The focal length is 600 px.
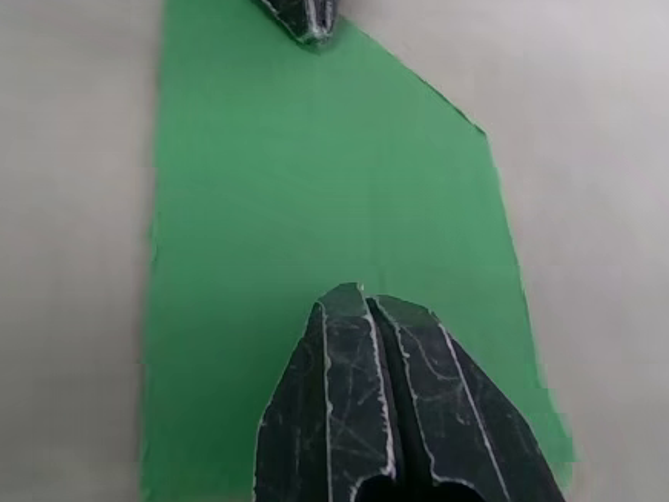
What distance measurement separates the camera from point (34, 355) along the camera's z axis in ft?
0.27

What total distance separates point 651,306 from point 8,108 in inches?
4.78

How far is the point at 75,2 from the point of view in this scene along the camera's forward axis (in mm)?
112

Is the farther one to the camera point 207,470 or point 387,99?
point 387,99

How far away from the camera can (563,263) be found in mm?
116

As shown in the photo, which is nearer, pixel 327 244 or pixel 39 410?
pixel 39 410

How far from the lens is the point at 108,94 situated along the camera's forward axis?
0.10 meters

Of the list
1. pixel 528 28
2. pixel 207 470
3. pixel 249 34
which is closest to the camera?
pixel 207 470

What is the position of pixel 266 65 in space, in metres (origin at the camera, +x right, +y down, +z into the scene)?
(-0.014, -0.038, 0.121)

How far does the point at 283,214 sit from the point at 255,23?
0.05 m

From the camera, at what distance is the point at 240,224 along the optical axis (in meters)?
0.10

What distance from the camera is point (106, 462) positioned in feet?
0.25

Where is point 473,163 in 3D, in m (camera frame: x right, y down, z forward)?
(0.029, -0.018, 0.125)

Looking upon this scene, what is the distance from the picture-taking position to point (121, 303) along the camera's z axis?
3.45 inches

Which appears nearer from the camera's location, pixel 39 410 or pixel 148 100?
pixel 39 410

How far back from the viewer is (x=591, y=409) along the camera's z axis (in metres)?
0.10

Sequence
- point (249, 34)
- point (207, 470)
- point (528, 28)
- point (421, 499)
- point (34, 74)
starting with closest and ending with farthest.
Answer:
point (421, 499)
point (207, 470)
point (34, 74)
point (249, 34)
point (528, 28)

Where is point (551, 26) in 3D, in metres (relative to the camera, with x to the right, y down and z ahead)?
(0.056, -0.058, 0.154)

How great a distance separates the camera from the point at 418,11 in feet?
0.46

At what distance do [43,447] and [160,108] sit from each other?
60mm

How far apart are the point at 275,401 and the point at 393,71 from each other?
0.275ft

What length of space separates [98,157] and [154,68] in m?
0.02
